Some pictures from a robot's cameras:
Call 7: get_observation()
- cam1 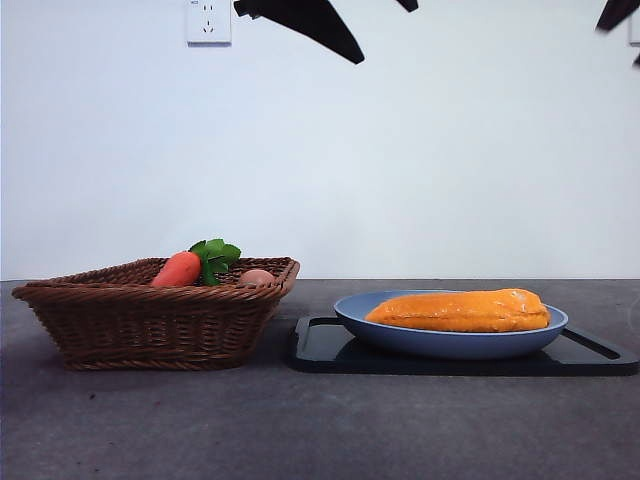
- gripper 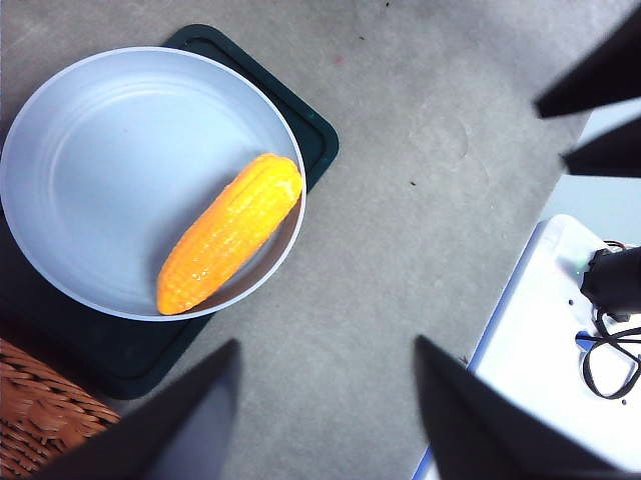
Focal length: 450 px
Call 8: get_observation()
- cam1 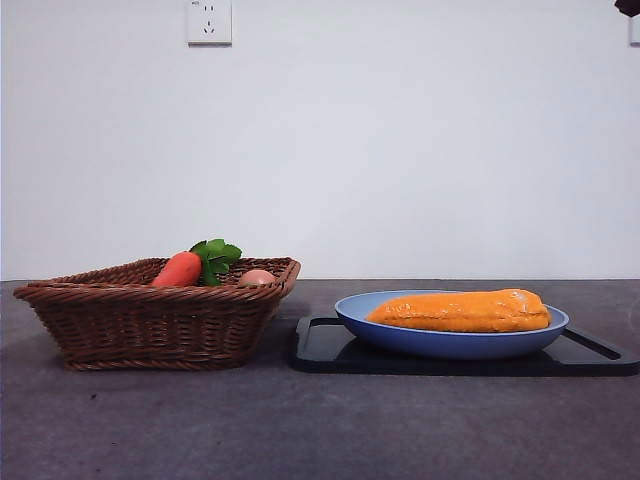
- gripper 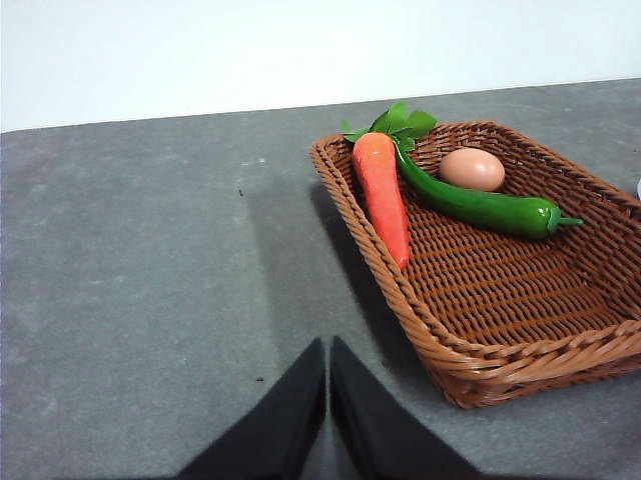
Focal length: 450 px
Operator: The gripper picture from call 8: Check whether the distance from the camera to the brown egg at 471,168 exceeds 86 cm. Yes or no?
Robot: No
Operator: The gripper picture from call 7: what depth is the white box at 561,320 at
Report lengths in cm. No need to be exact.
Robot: 43 cm
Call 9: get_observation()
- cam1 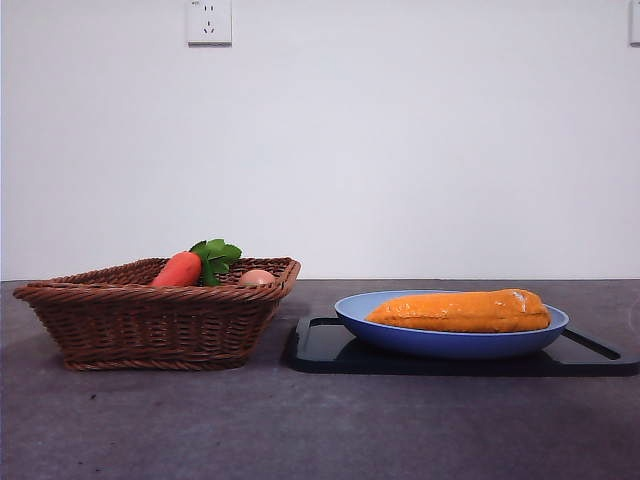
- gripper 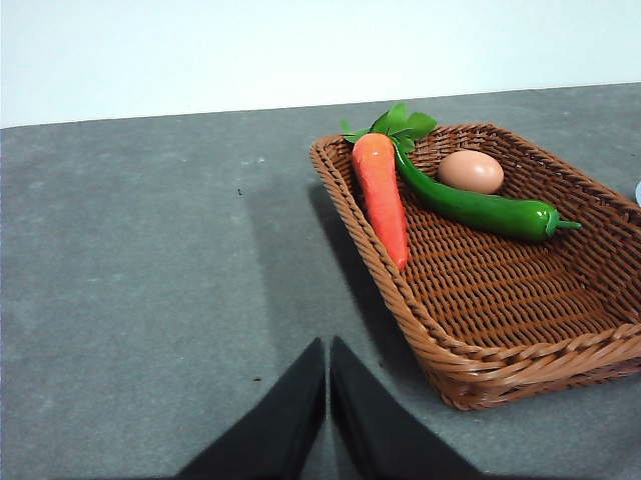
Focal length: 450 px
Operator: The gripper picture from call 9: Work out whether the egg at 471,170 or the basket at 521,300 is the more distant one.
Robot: The egg
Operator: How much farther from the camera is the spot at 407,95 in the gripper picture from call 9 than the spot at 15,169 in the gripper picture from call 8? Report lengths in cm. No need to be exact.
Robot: 23 cm
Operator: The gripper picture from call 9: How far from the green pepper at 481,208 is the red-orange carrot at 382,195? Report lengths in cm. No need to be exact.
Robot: 8 cm
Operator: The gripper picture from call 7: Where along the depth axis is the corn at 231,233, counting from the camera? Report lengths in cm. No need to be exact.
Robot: 30 cm
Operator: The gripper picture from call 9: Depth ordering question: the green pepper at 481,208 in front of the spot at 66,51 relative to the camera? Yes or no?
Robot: Yes
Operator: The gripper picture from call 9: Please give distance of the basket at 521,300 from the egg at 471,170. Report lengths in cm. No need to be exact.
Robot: 15 cm
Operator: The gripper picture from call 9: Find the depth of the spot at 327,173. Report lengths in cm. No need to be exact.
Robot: 36 cm
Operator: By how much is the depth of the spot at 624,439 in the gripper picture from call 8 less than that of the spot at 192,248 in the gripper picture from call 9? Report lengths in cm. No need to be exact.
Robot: 16 cm
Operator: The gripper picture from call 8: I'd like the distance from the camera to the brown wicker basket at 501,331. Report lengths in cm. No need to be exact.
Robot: 29 cm
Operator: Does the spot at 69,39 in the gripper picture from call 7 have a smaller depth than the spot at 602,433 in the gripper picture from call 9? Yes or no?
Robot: No
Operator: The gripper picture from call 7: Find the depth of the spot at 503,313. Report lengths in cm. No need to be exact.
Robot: 42 cm
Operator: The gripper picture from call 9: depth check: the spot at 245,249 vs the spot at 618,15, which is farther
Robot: The spot at 618,15
